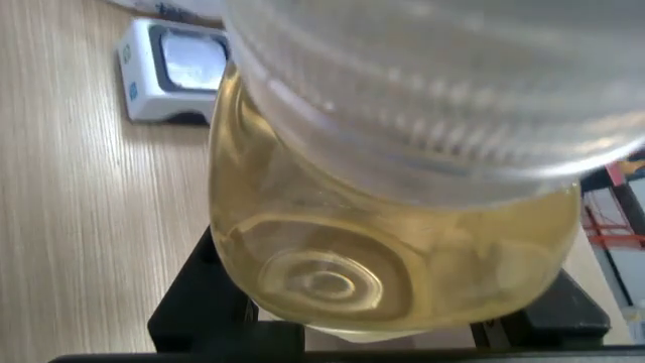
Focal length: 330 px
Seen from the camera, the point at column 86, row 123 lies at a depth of twenty-nine centimetres.
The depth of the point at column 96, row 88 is thirty-one centimetres.
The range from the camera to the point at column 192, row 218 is thirty-four centimetres.
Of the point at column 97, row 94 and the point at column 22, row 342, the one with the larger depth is the point at column 97, row 94.
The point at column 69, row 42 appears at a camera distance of thirty centimetres.
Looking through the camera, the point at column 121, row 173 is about thirty centimetres away.
